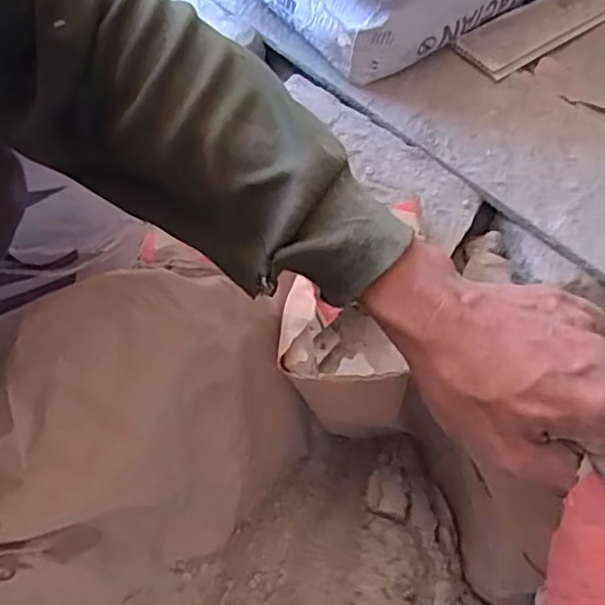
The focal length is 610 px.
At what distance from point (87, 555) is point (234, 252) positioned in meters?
0.336

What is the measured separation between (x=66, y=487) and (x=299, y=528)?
0.753 ft

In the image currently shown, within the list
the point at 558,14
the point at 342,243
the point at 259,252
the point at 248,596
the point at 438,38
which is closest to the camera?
the point at 342,243

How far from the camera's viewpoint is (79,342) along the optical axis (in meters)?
0.452

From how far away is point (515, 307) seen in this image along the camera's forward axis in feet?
0.933

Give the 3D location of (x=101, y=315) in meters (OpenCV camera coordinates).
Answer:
(-0.152, 0.009, 0.448)

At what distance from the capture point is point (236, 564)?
0.598 metres

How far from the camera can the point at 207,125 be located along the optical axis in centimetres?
26.9

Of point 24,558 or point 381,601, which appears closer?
point 24,558

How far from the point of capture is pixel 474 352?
0.874 feet

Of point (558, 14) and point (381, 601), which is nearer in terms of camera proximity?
point (381, 601)

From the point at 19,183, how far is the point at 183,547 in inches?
15.62

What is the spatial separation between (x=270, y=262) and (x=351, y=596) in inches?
14.85

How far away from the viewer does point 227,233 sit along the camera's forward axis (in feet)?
0.966

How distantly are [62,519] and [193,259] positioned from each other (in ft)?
0.703

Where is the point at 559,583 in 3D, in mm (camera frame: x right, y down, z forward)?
(122, 134, 318)

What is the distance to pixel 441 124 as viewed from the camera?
791mm

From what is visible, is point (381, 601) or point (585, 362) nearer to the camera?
point (585, 362)

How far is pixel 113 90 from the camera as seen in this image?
10.57 inches

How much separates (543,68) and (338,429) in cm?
59.1

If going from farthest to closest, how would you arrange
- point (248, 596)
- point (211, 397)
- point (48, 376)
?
point (248, 596) → point (211, 397) → point (48, 376)

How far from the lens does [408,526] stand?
54.3 centimetres

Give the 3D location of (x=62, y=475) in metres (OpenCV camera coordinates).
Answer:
(-0.180, 0.127, 0.452)
